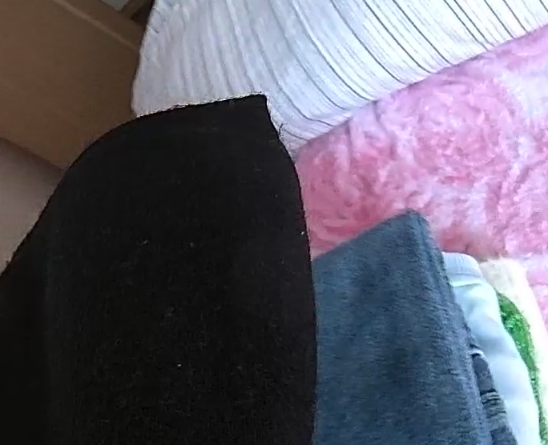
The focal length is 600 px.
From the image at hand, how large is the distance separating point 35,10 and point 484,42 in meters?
1.517

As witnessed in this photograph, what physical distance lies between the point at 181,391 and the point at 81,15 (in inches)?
73.69

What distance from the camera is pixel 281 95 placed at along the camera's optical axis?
0.469m

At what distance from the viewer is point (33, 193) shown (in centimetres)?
139.0

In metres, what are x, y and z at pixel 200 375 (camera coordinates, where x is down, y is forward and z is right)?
(0.024, 0.091, -0.011)

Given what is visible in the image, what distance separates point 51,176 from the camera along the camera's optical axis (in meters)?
1.462

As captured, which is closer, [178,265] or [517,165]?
[178,265]

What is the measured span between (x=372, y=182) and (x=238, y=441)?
1.280 feet

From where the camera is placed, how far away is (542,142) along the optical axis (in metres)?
0.386

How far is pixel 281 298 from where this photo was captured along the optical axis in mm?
96

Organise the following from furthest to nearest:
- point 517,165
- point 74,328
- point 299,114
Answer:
1. point 299,114
2. point 517,165
3. point 74,328

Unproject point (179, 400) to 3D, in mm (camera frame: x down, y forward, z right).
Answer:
(28, 89, -15)

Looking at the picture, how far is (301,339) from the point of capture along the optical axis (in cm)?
9.4

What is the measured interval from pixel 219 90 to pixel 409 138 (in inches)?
6.25

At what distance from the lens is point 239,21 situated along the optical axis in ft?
1.627

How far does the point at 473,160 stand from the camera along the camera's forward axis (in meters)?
0.415

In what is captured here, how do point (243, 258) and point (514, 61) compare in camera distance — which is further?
point (514, 61)

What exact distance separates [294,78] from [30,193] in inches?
43.42

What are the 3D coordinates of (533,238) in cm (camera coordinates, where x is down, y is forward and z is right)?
(0.2, 36.0, 16.6)

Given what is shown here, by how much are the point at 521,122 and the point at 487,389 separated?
25.6 cm

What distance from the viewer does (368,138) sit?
48.2 cm

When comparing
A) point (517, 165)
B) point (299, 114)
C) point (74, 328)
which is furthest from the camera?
point (299, 114)
